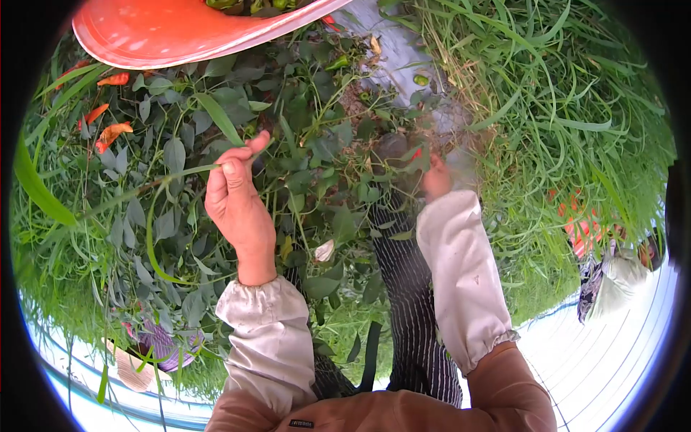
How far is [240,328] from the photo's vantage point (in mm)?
221

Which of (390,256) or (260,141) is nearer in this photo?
(260,141)

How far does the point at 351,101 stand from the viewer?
0.466 meters

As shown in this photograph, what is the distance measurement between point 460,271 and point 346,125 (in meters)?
0.281

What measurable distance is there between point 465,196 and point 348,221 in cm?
21.9

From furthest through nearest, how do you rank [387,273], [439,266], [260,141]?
[387,273] > [439,266] > [260,141]

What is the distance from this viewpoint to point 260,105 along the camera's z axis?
251mm

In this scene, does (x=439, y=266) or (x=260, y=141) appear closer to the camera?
(x=260, y=141)

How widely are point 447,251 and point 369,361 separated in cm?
26.3

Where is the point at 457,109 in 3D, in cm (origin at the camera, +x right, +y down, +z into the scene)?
(28.2, -27.6, 46.7)

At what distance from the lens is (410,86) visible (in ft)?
1.422

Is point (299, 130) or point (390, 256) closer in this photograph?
point (299, 130)

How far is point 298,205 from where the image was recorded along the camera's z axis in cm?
41.7

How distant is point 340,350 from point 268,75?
1.235m

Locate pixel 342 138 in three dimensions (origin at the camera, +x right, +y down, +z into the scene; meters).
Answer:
(-0.006, -0.119, 0.321)

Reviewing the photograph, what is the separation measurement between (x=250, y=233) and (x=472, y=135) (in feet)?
2.011

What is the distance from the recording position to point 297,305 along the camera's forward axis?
0.904ft

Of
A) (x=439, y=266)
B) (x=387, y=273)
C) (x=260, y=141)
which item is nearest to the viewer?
(x=260, y=141)

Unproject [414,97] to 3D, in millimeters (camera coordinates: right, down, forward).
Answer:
(141, -250, 400)

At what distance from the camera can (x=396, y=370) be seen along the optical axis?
0.372 metres

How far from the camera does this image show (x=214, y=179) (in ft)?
0.656

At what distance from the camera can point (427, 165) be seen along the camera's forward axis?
15.85 inches

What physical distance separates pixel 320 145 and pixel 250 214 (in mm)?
156
